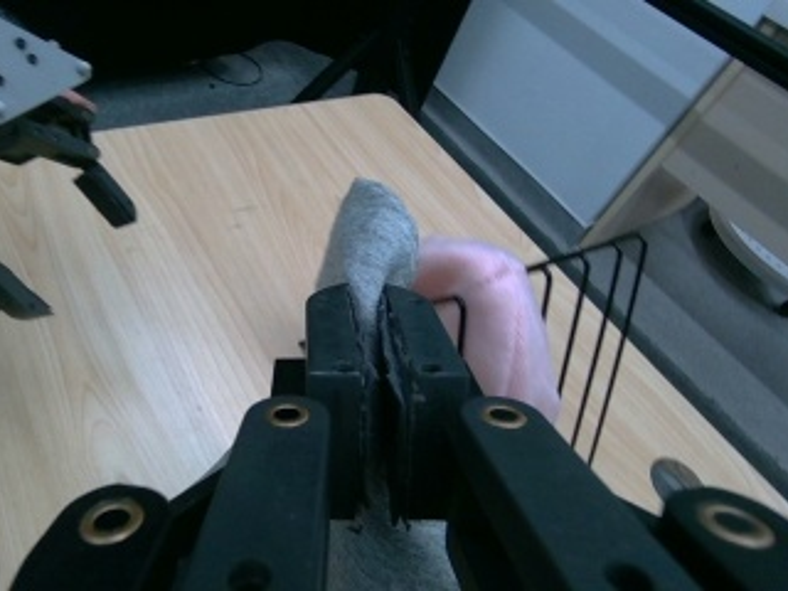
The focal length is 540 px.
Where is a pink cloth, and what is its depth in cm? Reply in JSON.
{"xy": [466, 269], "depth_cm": 25.3}
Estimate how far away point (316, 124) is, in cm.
63.8
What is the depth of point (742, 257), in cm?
158.5
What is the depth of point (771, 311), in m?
1.561
